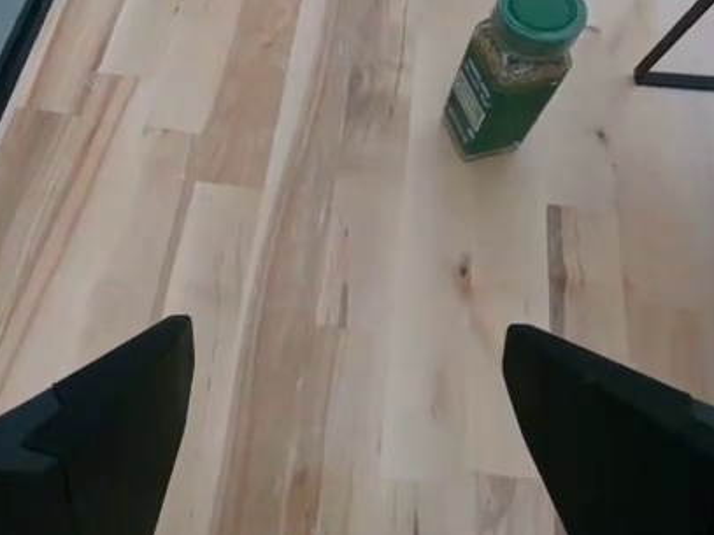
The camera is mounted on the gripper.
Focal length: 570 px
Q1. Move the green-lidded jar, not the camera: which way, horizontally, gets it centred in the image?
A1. Left

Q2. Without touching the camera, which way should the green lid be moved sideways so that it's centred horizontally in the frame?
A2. Left

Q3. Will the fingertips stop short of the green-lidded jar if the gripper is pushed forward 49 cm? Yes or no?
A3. No

